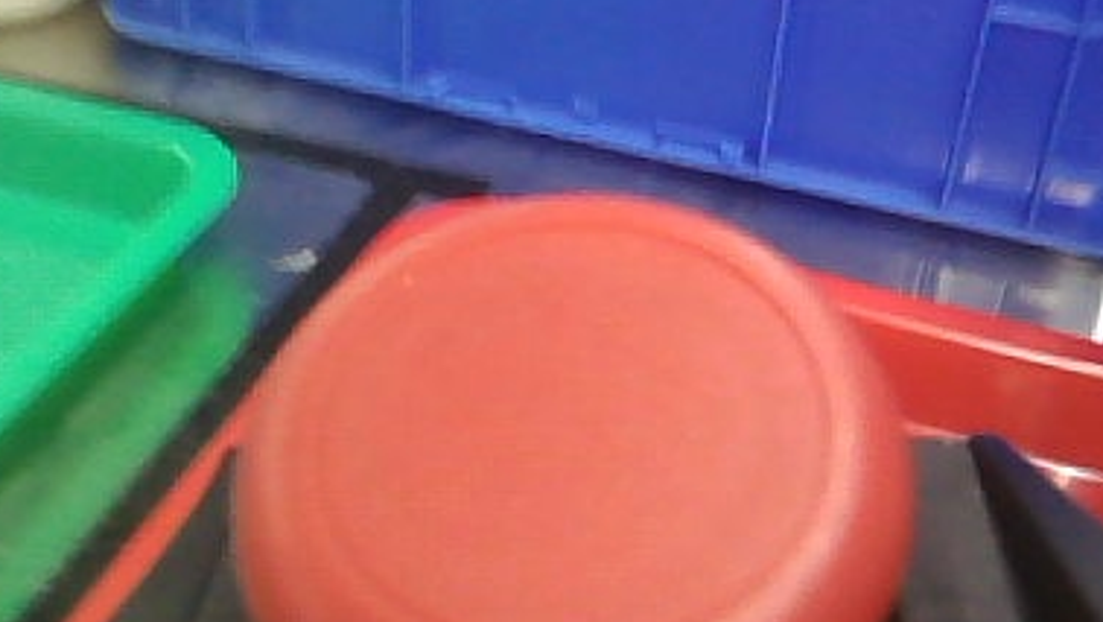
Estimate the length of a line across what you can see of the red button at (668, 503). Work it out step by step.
Real size ≈ 3.9 cm
Opposite edges: (237, 503), (911, 503)
Size in the image = 911 − 237 = 674 px
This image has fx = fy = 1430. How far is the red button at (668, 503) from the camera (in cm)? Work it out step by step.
Depth = focal length × real size ÷ size in the image = 1430 × 3.9 ÷ 674 = 8.3 cm
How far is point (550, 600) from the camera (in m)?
0.077
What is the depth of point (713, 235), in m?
0.098
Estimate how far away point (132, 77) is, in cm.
55.6
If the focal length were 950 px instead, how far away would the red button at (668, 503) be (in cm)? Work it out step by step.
Depth = focal length × real size ÷ size in the image = 950 × 3.9 ÷ 674 = 5.5 cm
